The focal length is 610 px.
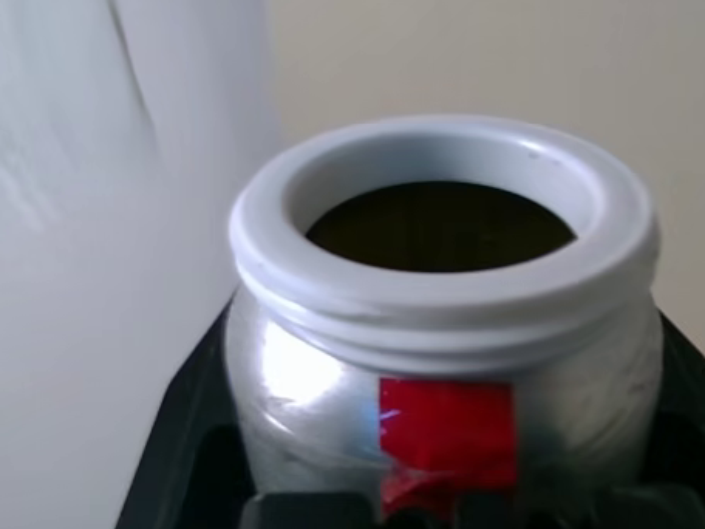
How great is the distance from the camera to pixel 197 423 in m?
0.078

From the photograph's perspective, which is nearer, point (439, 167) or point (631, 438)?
point (631, 438)

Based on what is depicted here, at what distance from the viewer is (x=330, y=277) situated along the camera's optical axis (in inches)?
2.67

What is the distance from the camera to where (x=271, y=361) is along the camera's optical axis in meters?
0.076

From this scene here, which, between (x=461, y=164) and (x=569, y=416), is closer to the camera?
(x=569, y=416)

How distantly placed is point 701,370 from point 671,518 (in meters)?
0.028

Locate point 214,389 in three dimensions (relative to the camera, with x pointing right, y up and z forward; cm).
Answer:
(-1.9, -1.7, 8.4)

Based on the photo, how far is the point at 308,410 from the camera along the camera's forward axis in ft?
0.239

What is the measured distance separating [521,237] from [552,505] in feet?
0.160

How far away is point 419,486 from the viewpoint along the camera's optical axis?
6.6 centimetres

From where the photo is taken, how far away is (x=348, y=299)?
0.066 metres

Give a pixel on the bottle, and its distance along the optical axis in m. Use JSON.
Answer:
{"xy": [442, 317], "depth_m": 0.064}

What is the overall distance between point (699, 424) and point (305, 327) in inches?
1.94

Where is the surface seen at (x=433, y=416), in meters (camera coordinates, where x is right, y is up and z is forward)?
(0.009, -0.017, 0.066)

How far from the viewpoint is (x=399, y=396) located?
0.068 meters

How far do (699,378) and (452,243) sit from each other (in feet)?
0.140

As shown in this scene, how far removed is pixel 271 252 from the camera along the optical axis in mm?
73

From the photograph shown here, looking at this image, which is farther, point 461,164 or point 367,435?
point 461,164
